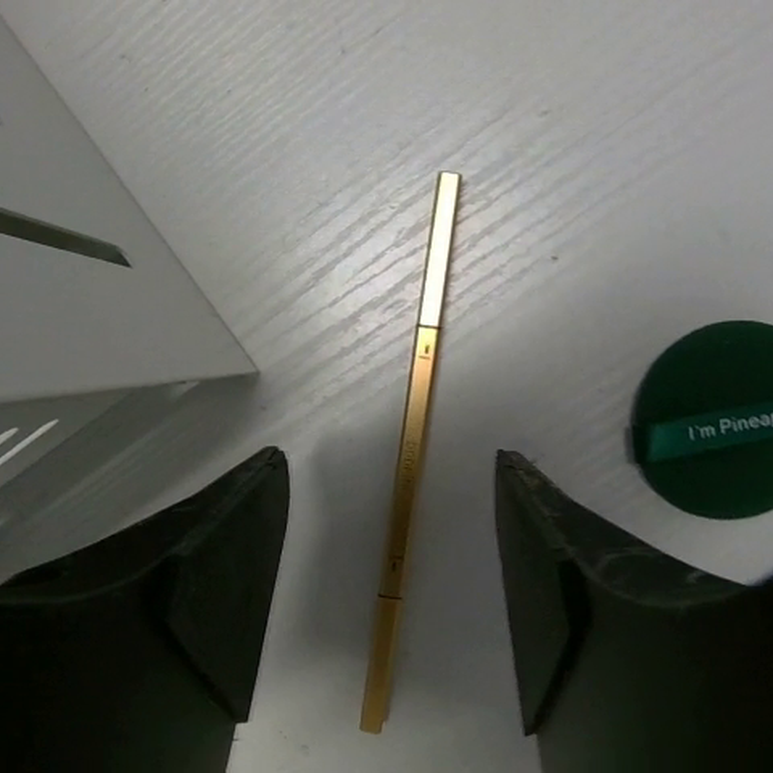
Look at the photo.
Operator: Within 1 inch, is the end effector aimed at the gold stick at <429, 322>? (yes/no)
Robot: yes
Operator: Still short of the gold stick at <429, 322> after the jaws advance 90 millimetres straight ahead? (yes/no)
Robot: no
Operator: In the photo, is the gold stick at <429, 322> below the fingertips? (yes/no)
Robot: no
